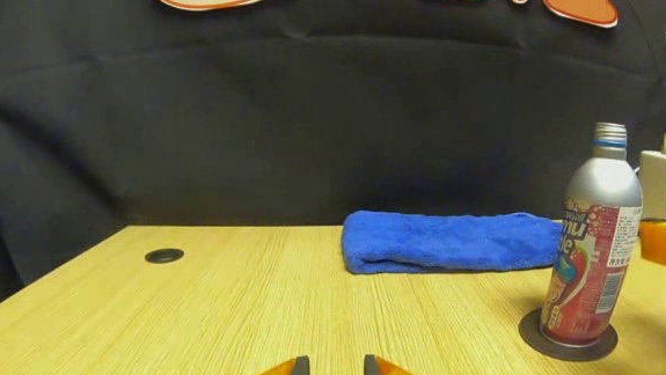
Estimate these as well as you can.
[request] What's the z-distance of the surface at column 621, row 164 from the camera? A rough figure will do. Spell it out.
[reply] two hundred twelve millimetres
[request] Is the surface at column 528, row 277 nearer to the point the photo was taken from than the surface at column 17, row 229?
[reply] yes
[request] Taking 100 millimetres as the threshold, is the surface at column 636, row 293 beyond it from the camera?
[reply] yes
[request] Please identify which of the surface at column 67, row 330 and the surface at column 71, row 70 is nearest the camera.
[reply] the surface at column 67, row 330
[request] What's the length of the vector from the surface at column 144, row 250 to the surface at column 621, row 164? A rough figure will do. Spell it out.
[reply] six hundred four millimetres
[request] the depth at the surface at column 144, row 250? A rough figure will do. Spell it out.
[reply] five hundred fifteen millimetres
